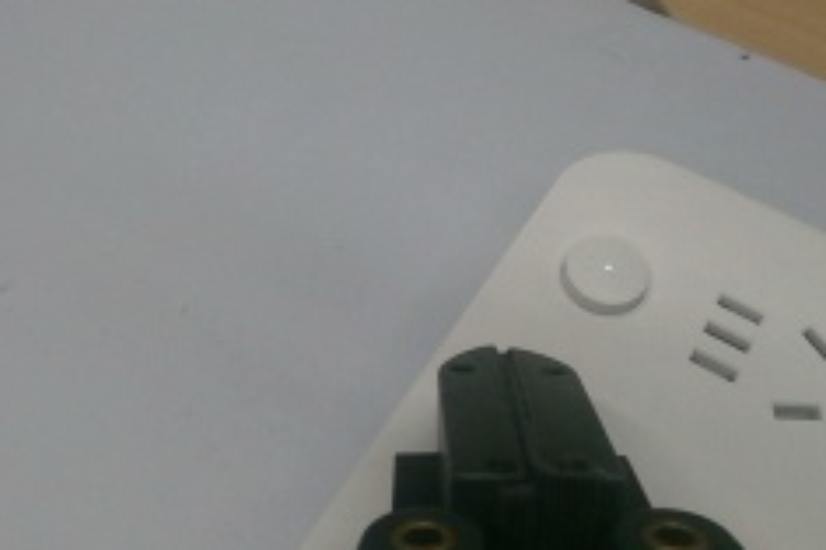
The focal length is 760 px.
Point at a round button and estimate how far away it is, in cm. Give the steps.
Location: (603, 271)
Opposite edges: (561, 276), (649, 276)
Size in pixels = 649 - 561 = 88 px
True size ≈ 1.5 cm
Depth = focal length × true size / size in pixels = 760 × 1.5 / 88 = 13.0 cm
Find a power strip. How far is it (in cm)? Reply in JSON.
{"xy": [729, 324], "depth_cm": 12.6}
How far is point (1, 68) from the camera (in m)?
0.183
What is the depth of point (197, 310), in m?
0.154
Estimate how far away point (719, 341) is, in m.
0.124
